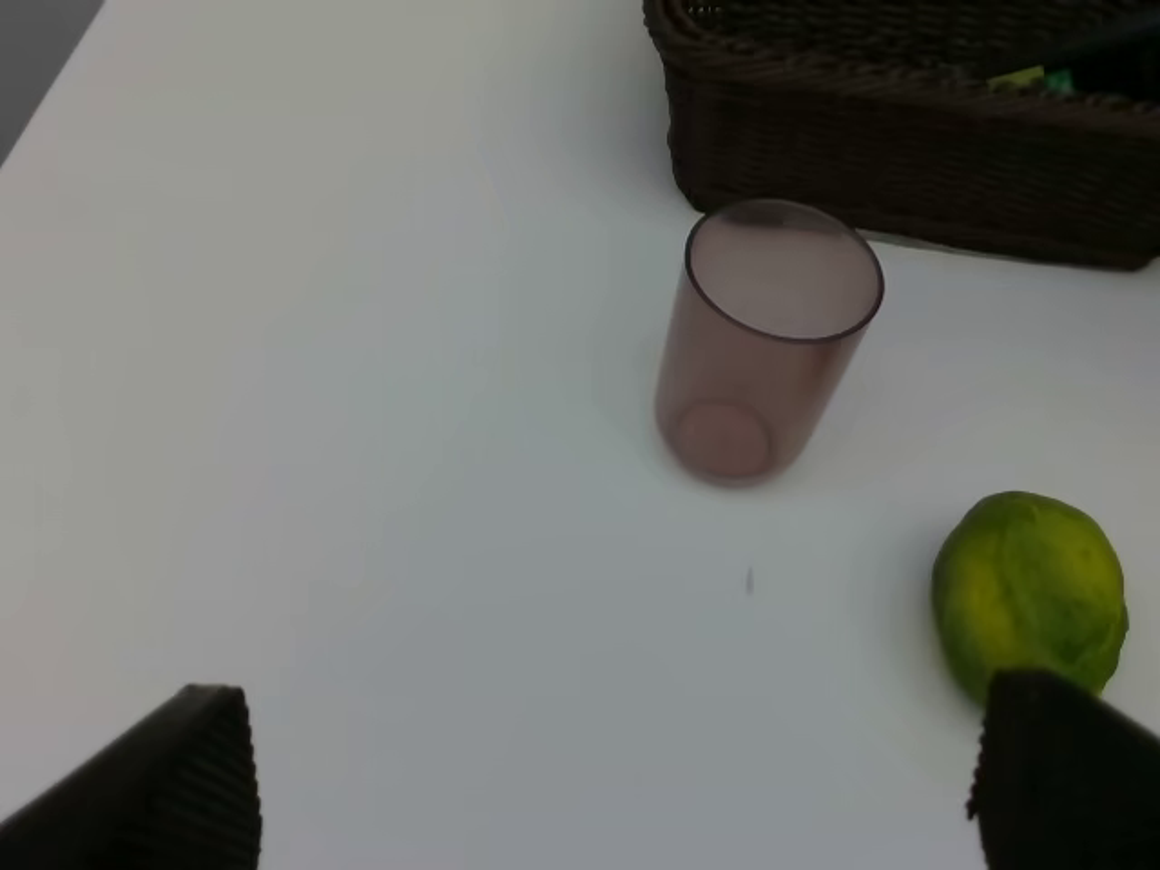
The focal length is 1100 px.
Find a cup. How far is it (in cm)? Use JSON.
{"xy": [762, 336], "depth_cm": 35.1}
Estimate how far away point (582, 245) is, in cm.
50.5
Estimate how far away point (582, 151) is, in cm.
54.3
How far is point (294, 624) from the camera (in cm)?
38.1
